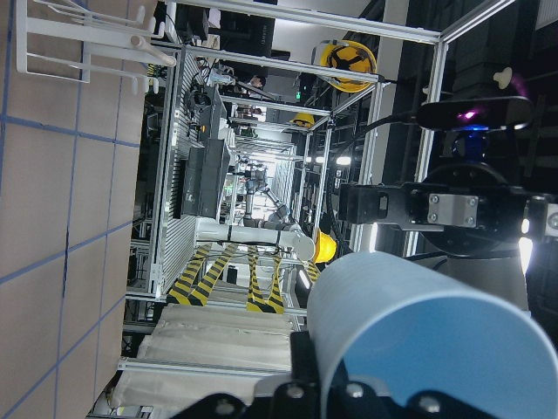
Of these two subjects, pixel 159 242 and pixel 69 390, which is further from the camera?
pixel 159 242

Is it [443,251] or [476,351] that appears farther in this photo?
[443,251]

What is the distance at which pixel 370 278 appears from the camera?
0.486ft

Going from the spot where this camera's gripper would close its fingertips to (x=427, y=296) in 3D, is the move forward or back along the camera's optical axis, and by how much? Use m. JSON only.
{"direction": "back", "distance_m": 0.042}

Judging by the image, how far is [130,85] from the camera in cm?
110.1

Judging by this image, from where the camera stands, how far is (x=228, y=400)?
0.107m

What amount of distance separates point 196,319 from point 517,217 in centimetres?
260.6

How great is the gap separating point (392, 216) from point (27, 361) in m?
0.741

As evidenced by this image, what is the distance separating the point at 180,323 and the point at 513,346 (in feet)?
8.843

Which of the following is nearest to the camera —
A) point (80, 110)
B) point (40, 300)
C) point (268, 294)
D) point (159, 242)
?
point (40, 300)

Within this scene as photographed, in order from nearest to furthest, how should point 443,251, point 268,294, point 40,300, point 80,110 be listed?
point 443,251, point 40,300, point 80,110, point 268,294

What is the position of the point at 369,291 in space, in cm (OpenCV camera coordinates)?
(2.9, 2.7, 13.5)

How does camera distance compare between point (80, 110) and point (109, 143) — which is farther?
point (109, 143)

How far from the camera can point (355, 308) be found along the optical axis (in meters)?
0.130

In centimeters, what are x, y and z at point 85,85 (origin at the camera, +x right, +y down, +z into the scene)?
(-39.7, -25.3, 81.7)

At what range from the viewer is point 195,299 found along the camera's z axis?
6.446ft

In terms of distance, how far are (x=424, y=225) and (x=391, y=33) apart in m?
1.323

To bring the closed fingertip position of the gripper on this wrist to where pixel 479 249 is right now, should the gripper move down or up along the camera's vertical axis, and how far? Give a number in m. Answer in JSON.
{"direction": "up", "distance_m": 0.031}

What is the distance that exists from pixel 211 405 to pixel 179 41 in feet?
6.367

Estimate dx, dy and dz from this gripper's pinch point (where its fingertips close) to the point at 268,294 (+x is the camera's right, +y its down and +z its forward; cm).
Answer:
(-8.6, 43.9, 224.8)

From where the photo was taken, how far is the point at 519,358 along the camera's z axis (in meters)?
0.141

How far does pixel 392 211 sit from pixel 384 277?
144mm

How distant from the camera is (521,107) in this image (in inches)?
12.44

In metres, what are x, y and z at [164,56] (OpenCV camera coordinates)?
(-0.202, -0.267, 0.696)

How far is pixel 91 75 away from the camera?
84.0 cm

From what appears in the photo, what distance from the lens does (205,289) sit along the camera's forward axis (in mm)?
2100

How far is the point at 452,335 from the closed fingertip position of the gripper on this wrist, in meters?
0.061
